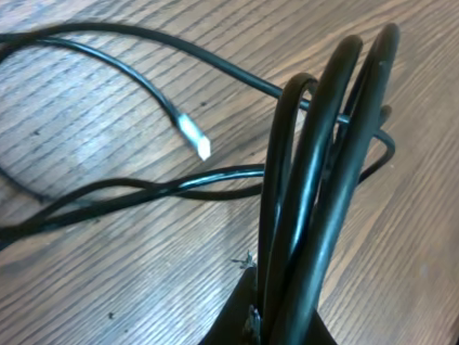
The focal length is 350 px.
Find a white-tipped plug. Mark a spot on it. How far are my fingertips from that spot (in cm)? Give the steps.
Where the fingertips would meet: at (271, 285), depth ≈ 9.5 cm
White-tipped plug: at (193, 133), depth ≈ 24.2 cm
Forward = object depth − fingertip depth = 24.2 − 9.5 = 14.7 cm
Right of the fingertips ≈ -5.5 cm
Down from the fingertips ≈ -5.2 cm
Total distance = √(forward² + right² + down²) = √(14.7² + (-5.5)² + (-5.2)²) = 16.5 cm
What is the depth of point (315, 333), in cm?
6.1
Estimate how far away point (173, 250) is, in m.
0.233
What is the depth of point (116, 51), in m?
0.217
